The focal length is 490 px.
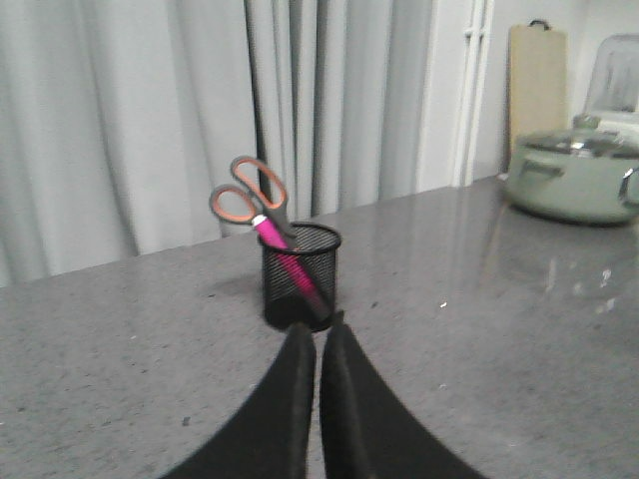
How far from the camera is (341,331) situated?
0.351ft

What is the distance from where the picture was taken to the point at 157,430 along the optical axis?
382mm

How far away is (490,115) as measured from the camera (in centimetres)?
117.0

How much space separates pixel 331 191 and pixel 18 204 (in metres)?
0.511

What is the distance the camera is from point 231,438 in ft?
0.225

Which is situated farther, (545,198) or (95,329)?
(545,198)

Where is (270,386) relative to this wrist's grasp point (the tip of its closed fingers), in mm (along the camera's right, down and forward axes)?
(-8, -5, -33)

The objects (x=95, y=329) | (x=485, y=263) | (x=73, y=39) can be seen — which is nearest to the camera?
(x=95, y=329)

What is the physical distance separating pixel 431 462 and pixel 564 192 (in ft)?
2.994

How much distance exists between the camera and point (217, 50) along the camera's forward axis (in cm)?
70.8

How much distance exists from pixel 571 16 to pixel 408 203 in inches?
28.77

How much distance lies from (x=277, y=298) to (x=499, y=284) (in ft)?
1.013

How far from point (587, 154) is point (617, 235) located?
0.145 m

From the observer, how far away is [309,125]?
2.806ft

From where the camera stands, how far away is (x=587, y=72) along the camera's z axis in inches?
51.93

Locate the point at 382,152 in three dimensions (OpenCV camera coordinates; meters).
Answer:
(0.126, -0.135, 0.984)

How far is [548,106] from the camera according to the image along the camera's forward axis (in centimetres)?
127.9

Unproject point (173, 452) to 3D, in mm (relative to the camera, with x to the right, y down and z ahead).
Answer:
(-107, 169, 361)

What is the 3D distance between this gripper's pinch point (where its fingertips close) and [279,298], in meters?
0.404

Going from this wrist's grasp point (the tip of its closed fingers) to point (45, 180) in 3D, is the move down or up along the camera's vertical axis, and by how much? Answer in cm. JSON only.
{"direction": "up", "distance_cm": 7.8}

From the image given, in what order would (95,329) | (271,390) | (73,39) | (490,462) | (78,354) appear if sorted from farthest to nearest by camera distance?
1. (73,39)
2. (95,329)
3. (78,354)
4. (490,462)
5. (271,390)

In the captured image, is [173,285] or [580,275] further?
[580,275]

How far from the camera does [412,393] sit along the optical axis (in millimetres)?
433

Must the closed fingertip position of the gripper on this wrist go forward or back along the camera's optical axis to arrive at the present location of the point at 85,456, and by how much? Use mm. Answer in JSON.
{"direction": "forward", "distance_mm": 240}

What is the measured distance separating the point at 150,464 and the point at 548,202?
78.9cm

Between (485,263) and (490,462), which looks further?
(485,263)

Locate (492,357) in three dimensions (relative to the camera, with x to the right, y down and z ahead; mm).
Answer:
(171, 136, 489)
